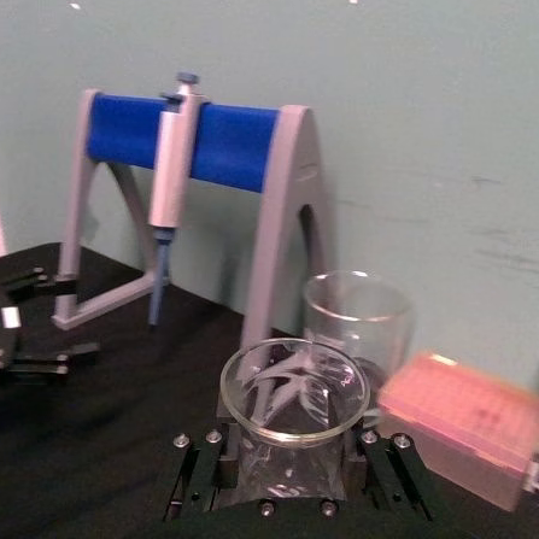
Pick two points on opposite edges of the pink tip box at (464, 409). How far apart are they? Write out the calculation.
Actual size ~ 9.3 cm
Edges: (437, 473), (481, 373)
Size in the image = sqrt((481 - 437)**2 + (473 - 373)**2) = 109 px
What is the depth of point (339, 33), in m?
0.421
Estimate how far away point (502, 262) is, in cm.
39.2
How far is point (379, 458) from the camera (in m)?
0.134
